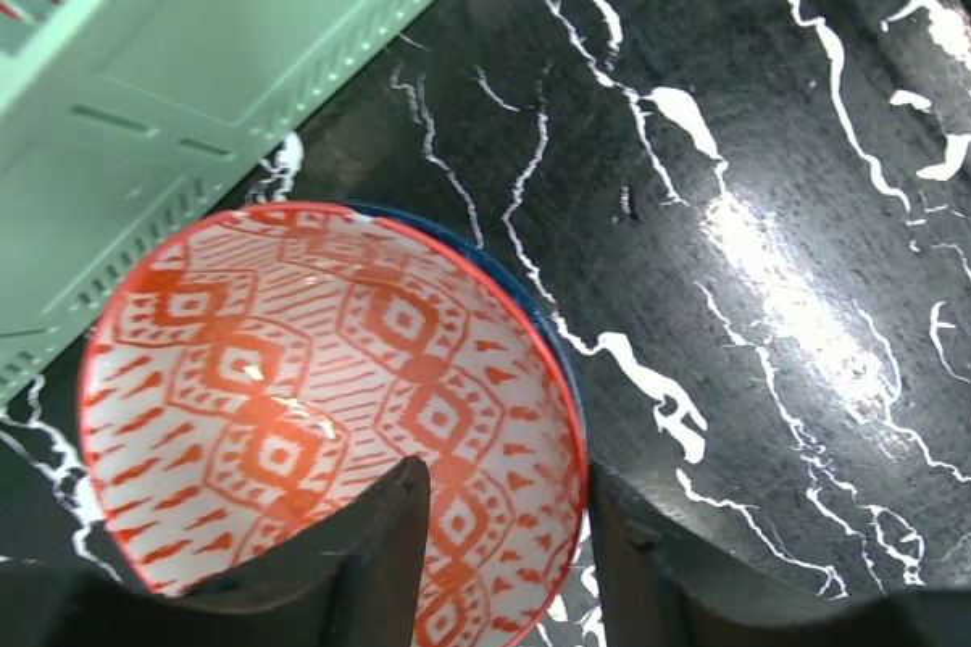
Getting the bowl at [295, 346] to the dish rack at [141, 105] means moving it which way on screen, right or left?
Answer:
left
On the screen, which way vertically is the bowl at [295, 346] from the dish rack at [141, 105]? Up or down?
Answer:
down
